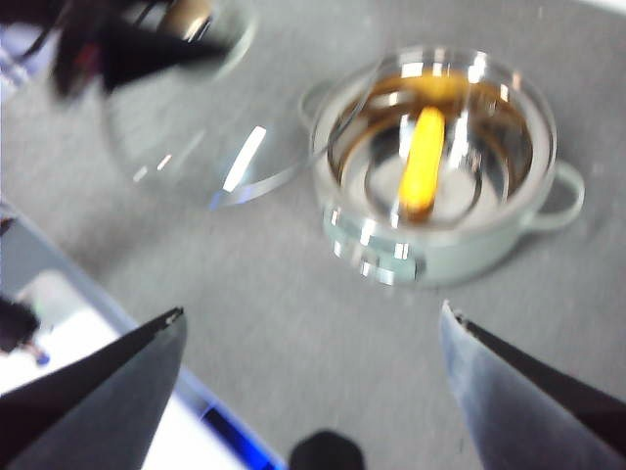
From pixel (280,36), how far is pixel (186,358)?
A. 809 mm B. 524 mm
B.
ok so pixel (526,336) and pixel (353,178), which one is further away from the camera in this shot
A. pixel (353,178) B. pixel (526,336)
A.
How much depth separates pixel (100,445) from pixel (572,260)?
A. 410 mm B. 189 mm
A.
